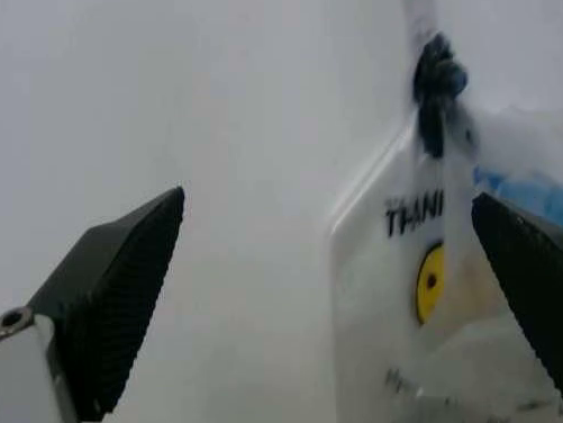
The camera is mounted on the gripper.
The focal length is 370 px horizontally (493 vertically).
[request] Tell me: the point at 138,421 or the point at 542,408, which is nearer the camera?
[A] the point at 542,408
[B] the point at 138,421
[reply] [B] the point at 138,421
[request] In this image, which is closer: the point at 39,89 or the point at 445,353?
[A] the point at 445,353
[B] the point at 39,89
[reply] [B] the point at 39,89
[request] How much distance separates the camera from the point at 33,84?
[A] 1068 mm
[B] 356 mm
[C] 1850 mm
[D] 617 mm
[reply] [B] 356 mm
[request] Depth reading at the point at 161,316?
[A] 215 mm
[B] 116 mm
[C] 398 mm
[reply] [C] 398 mm
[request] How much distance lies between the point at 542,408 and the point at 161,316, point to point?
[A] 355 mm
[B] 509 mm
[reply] [B] 509 mm
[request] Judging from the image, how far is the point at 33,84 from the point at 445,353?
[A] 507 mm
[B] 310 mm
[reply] [A] 507 mm
